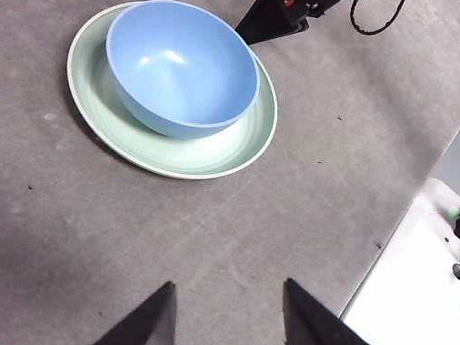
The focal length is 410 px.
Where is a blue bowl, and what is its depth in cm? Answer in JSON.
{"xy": [185, 72], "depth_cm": 42.5}
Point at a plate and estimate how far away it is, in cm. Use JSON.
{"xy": [217, 156], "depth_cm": 39.3}
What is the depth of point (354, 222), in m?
0.429
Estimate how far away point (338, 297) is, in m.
0.380
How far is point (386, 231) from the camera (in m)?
0.442
